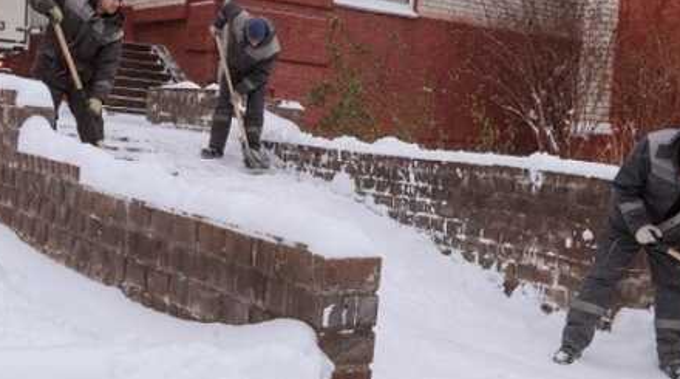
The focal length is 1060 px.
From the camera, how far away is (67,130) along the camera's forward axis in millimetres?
9197

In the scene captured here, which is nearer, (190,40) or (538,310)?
(538,310)

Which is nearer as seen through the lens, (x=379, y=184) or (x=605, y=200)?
(x=605, y=200)

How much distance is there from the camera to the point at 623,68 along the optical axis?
1241 centimetres

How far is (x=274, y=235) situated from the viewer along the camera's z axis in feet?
10.6

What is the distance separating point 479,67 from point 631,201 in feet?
30.4

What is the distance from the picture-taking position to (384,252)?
7.54 meters

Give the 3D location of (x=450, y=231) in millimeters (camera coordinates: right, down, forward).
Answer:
(811, 306, 7710)

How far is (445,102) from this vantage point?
48.1 feet

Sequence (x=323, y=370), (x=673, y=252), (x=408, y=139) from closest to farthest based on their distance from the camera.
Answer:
1. (x=323, y=370)
2. (x=673, y=252)
3. (x=408, y=139)

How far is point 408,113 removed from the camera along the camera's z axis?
44.7 ft

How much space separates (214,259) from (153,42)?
11.3 meters

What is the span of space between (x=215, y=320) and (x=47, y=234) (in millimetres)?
2121

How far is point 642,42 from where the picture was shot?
12.8 m

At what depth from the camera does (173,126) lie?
11.8 metres

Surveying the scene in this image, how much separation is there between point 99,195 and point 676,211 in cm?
314

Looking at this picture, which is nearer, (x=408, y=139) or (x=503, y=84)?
(x=408, y=139)

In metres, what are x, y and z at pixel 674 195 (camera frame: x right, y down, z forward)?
(1.85, 0.03, 5.73)

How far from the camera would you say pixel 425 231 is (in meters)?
7.90

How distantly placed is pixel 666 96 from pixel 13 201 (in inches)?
316

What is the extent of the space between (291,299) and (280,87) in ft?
33.1

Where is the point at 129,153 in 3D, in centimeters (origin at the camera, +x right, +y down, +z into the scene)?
(-172, -29, 876)

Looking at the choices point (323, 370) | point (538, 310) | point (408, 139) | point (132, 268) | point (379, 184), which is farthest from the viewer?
point (408, 139)
